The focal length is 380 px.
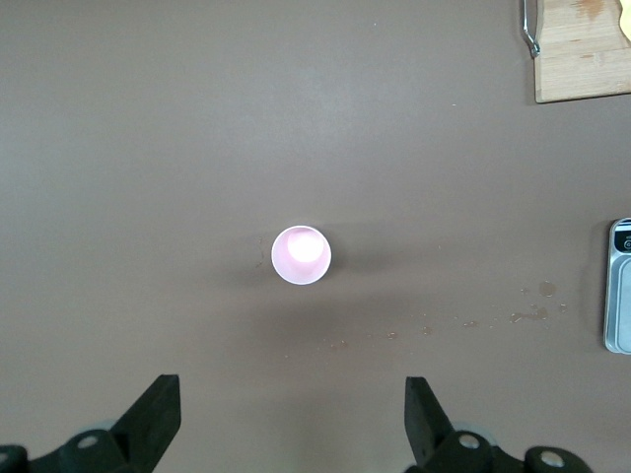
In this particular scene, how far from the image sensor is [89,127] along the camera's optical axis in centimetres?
54.4

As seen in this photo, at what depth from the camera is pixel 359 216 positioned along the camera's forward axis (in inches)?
21.93

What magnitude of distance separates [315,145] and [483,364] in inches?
16.59

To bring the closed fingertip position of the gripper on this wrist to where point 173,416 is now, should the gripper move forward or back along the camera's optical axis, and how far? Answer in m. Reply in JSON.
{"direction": "back", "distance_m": 0.019}

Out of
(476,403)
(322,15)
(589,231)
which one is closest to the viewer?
(322,15)

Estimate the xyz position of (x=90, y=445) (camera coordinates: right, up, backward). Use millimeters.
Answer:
(-61, -55, -101)

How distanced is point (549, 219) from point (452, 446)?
1.789 feet

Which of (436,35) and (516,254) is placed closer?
(436,35)

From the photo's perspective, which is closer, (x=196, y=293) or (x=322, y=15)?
(x=322, y=15)

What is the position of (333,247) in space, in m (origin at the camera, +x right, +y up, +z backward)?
(0.022, -0.010, -0.566)

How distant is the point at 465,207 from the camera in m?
0.551

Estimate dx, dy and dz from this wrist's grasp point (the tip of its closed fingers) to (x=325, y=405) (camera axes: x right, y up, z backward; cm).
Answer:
(2.2, -20.2, -44.6)

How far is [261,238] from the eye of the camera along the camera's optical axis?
566 millimetres

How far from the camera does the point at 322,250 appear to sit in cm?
55.6

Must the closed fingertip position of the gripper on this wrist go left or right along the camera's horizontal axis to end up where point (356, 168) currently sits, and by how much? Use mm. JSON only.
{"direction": "right", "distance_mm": 64}

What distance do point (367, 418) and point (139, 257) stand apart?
1.434ft

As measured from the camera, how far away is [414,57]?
51.7 cm

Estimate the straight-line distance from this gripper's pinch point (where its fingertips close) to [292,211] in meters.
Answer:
0.409

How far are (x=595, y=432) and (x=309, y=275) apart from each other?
0.528 meters

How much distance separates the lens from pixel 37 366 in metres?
0.612

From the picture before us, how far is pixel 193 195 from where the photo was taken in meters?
0.557

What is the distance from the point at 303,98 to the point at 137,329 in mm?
433

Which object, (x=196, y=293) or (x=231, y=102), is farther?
(x=196, y=293)

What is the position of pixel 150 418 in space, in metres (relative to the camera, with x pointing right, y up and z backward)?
(-0.055, -0.058, -0.123)

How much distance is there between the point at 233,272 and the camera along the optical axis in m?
0.576

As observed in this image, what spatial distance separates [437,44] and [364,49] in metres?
0.099

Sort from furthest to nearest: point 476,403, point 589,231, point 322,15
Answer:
point 476,403 → point 589,231 → point 322,15
